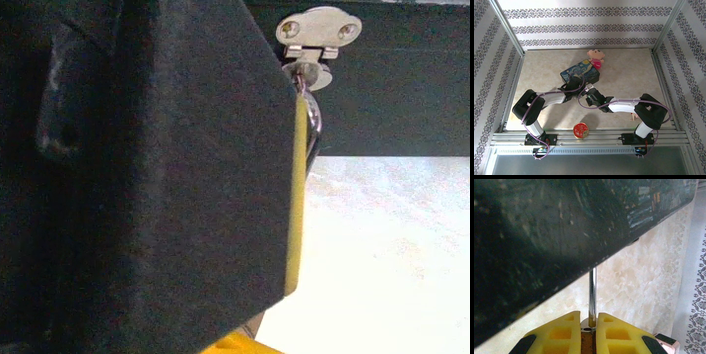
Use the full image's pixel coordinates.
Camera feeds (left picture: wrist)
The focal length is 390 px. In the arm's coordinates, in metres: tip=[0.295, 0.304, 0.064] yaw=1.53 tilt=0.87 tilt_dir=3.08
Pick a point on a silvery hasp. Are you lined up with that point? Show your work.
Silvery hasp: pixel (319, 31)
Where the gripper would land if lowered straight down: (187, 344)
Gap right in the picture: about 0.036 m
Gap up in the picture: about 0.079 m
Picture right, in the arm's axes = (cos(yaw), sin(yaw)) = (cos(1.53), sin(1.53)) = (0.041, 0.999)
Picture up, in the arm's axes = (-sin(yaw), cos(yaw)) = (-0.999, 0.041)
Move = gap right * picture right + gap up * picture up = 0.036 * (0.041, 0.999) + 0.079 * (-0.999, 0.041) = (-0.077, 0.039) m
Goal = tip + move = (0.295, 0.304) + (-0.077, 0.039) = (0.218, 0.343) m
Length of the move = sqrt((-0.077)^2 + 0.039^2) = 0.086 m
Lined up (within 0.02 m)? 0.086 >= 0.02, so no
